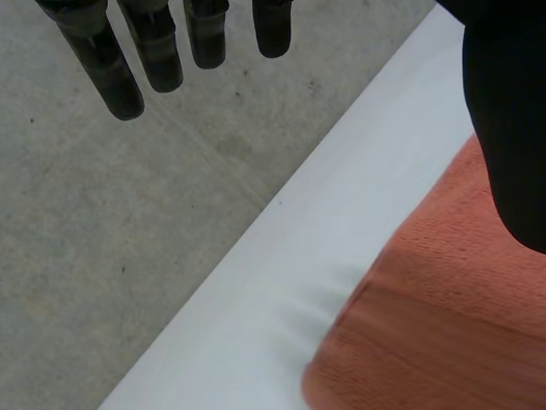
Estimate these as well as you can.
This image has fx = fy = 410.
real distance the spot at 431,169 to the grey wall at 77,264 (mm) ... 465
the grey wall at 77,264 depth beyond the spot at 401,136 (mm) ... 125
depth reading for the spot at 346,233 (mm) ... 363
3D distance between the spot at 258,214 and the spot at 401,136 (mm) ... 287
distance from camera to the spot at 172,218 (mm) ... 602
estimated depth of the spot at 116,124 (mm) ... 576
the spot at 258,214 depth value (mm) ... 651
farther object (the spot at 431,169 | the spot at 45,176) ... spot at 45,176
